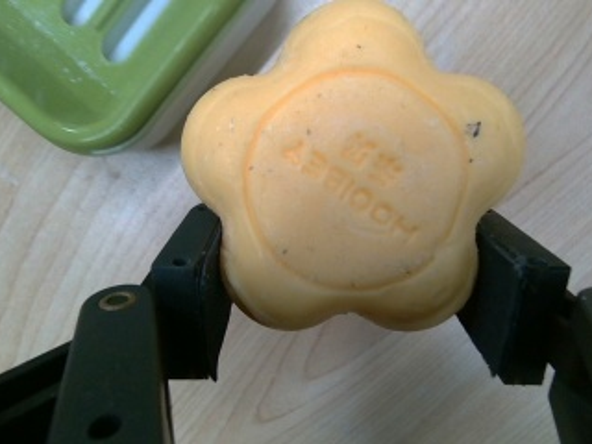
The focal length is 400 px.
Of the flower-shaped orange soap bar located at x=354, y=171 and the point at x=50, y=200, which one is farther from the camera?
Farther: the point at x=50, y=200
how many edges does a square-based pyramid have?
eight edges
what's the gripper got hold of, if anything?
an orange flower-shaped soap bar
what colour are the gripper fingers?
The gripper fingers are black.
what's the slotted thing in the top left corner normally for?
It's normally used to hold a bar of soap and let the water drain off.
